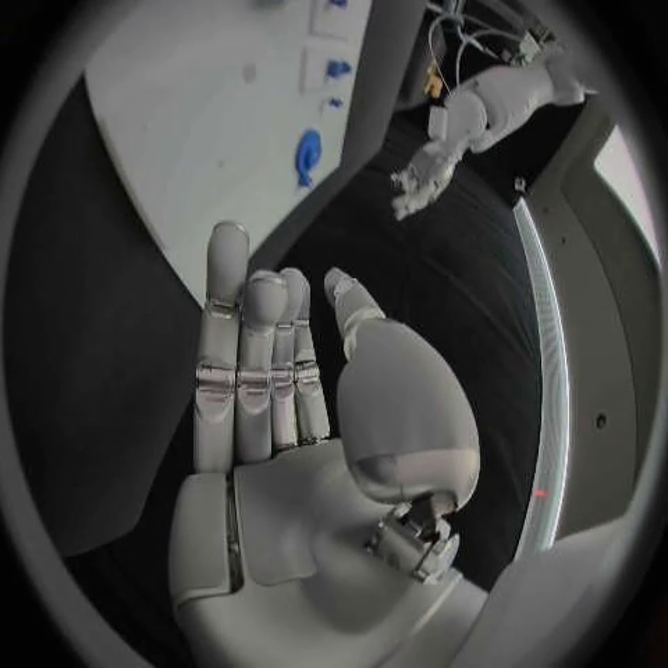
- real distance pixel (x=302, y=163) to pixel (x=176, y=237) (inches): 7.2
- farther item, pixel (x=188, y=270) vs pixel (x=176, y=237): pixel (x=188, y=270)
- distance pixel (x=276, y=219) to pixel (x=299, y=139) (inches): 3.7
- pixel (x=302, y=163) depth estimate (inches): 8.7
